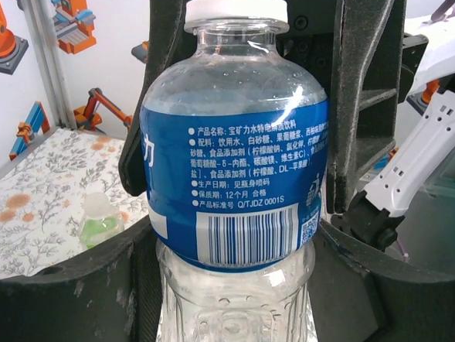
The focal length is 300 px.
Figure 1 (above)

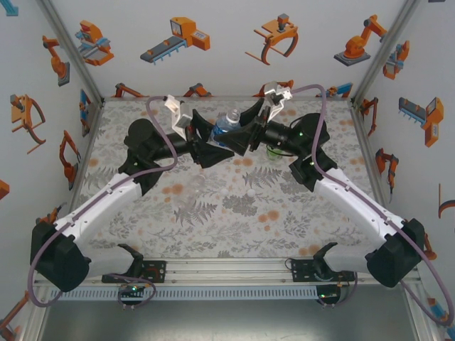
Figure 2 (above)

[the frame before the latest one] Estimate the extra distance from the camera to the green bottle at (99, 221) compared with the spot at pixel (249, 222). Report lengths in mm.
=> around 337mm
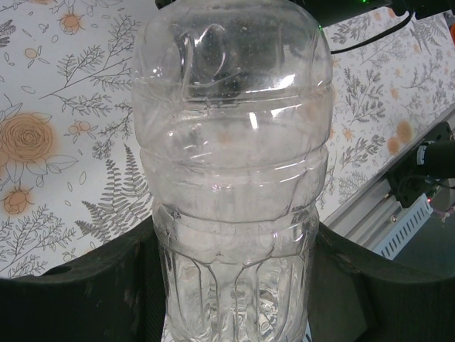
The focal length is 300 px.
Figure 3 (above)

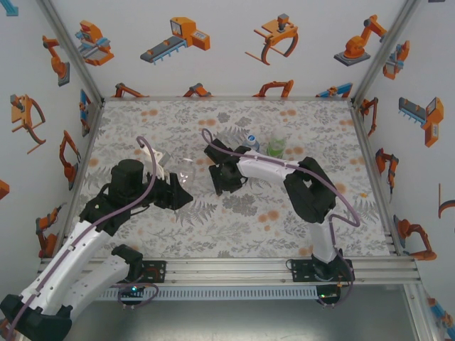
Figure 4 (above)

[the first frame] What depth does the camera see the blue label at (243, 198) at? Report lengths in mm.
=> around 78mm
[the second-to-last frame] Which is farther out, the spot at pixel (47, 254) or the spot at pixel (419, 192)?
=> the spot at pixel (419, 192)
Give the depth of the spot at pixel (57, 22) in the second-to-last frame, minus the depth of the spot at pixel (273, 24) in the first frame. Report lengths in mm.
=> 202mm
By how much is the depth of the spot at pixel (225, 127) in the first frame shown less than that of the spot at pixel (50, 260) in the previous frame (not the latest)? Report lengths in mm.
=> 196mm
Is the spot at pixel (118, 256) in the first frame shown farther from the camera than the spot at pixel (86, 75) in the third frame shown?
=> no
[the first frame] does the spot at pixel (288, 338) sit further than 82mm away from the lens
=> yes
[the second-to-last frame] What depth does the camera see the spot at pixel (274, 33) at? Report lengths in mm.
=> around 84mm
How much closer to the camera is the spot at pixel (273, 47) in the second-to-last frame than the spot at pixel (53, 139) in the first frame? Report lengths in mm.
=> 689mm
